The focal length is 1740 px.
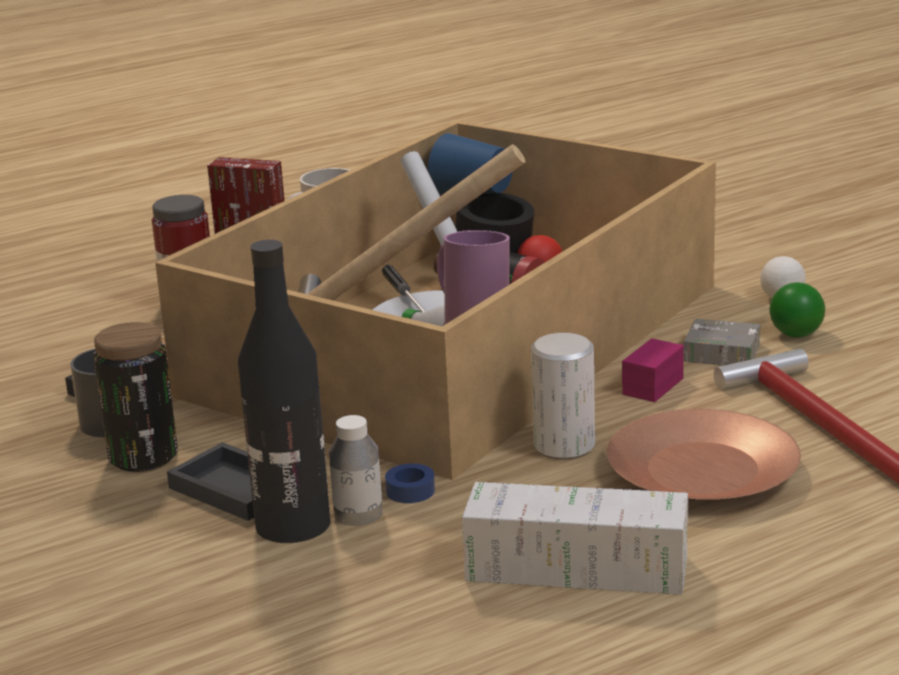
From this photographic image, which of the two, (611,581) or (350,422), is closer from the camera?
(611,581)

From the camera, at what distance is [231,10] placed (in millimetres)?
3804

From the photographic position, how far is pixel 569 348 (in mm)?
1816

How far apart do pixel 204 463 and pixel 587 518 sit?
469 millimetres

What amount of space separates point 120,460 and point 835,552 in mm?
754

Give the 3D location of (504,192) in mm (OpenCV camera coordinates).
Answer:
(75, -199, 2392)

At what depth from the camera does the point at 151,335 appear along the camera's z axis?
1.834 m

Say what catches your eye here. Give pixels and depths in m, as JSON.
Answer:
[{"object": "plate", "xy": [703, 453], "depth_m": 1.840}, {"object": "can", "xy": [563, 396], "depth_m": 1.815}]

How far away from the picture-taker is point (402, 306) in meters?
2.204

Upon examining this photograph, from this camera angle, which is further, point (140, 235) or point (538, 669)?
point (140, 235)

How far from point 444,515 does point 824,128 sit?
136.0 centimetres

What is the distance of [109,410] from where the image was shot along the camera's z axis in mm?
1841

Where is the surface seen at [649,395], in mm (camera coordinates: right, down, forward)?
(226, 65, 1963)

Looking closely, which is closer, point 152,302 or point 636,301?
point 636,301

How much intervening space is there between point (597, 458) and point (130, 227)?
1003mm

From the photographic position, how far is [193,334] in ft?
6.469

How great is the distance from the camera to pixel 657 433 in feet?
6.129

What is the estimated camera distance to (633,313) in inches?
82.22
